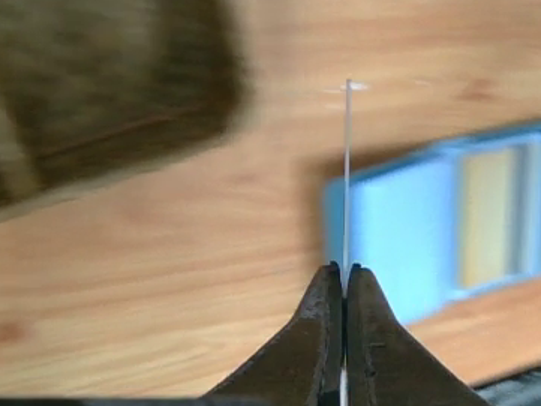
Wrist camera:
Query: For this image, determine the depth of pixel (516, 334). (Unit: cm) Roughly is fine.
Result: 42 cm
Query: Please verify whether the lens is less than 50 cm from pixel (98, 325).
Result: yep
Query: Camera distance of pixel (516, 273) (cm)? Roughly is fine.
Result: 39 cm
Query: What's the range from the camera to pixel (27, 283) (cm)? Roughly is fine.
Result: 30 cm
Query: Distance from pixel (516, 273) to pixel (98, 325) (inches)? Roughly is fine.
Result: 10 in
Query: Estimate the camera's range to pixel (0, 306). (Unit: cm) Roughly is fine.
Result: 30 cm
